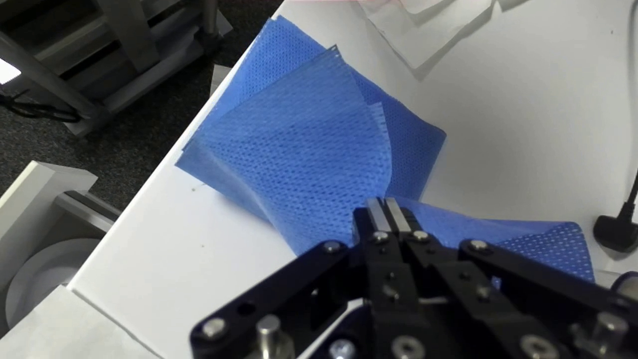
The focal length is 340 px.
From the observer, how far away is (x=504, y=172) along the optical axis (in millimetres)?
438

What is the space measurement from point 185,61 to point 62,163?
19.81 inches

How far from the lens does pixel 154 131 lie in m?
1.154

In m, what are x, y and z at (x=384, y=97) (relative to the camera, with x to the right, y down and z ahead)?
(0.078, -0.091, 0.380)

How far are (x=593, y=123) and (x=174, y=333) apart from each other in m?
0.600

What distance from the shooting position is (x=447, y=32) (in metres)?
0.415

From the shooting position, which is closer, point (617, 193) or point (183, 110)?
point (617, 193)

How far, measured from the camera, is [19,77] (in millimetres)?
752

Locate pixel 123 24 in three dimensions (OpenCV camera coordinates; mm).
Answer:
(-450, -364, 806)

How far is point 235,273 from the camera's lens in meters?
0.335

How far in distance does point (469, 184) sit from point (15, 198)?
1.629 ft

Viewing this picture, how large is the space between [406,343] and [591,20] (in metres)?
0.630

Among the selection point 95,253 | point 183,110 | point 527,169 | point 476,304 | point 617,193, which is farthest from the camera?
point 183,110

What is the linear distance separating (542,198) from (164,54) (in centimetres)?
110.8

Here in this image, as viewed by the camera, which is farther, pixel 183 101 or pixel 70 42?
pixel 183 101

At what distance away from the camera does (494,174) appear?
43.3 cm

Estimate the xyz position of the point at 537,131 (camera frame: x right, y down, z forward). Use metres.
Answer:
(0.299, -0.064, 0.457)

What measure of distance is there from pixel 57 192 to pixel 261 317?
0.424 meters

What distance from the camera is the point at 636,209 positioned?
504 mm

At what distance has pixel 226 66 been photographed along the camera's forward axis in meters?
1.233

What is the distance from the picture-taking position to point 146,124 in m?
1.149

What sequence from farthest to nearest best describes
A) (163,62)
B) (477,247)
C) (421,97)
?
(163,62) → (421,97) → (477,247)

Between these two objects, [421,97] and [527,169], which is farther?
[527,169]
